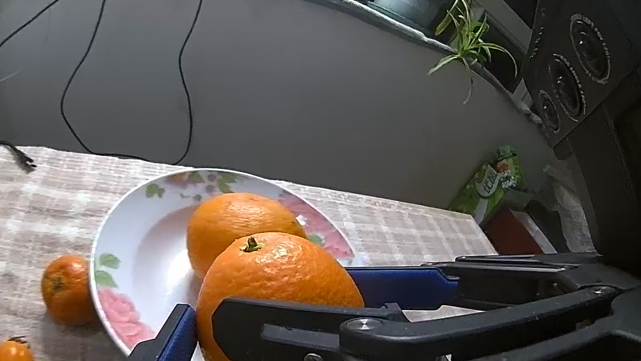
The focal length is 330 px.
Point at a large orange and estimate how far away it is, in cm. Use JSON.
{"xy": [225, 218], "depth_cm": 17.4}
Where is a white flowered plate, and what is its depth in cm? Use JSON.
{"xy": [141, 274], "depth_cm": 18.4}
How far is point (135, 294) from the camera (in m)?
0.169
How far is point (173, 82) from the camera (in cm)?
47.4
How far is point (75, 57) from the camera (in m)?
0.383
